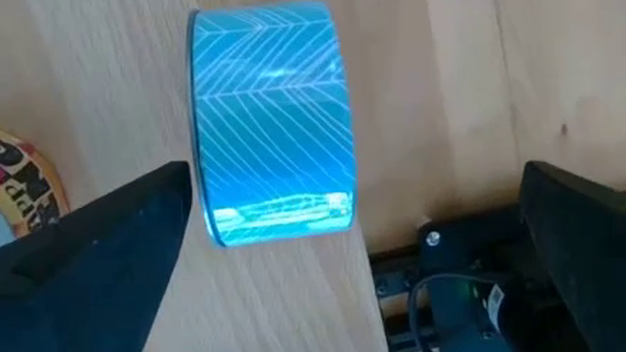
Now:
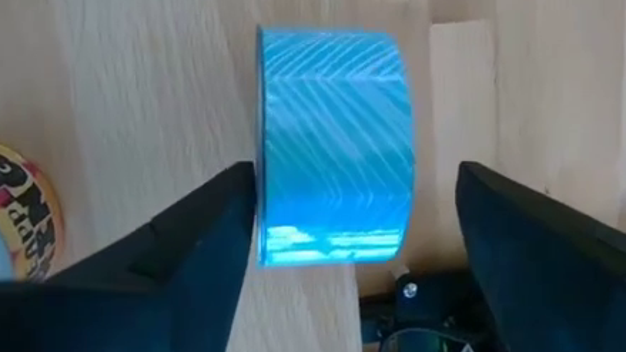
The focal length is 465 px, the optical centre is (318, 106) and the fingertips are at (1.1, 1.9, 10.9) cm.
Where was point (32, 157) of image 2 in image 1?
[26, 137]
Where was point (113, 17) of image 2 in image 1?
out of view
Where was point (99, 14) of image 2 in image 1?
out of view
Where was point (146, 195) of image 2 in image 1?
[141, 162]
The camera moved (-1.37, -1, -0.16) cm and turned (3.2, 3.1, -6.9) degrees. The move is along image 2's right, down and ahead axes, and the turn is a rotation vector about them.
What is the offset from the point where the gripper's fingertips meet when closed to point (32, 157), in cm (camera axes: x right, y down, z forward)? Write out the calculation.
In image 1: (26, 137)
Lens distortion: small
With the camera's turn undone = (26, 137) rotated by (-3.2, -3.1, 6.9) degrees = (-15, 126)
Disparity in x = -15 − 32 = -47 px
Pixels from centre = -15 − 318 = -333 px
Depth = (focal length × move right − pixels from centre × move ahead) / disparity = (465 × (-1.37) − (-333) × (-0.16)) / (-47) = (-637.05 − 53.28) / (-47) = -690.33 / (-47) = 14.7 cm
Right of the camera ≈ -9.2 cm
Down from the camera ≈ 1.6 cm
From the fingertips = (right, down, depth) − fingertips = (-9.2, 1.6, 14.7) − (1.1, 1.9, 10.9) = (-10.3, -0.3, 3.8) cm
Between the fingers? no
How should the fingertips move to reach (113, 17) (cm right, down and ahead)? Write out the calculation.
In image 1: out of view, so can't triangulate
Depth ≈ 14.6 cm
Right of the camera = (x − centre x) × depth / focal length = (113 − 318) × 14.6 / 465 = -6.4 cm
Down from the camera = (y − centre y) × depth / focal length = (17 − 106) × 14.6 / 465 = -2.8 cm
From the fingertips = (right, down, depth) − fingertips = (-6.4, -2.8, 14.6) − (1.1, 1.9, 10.9) = (-7.5, -4.7, 3.7) cm
Between the fingers? no
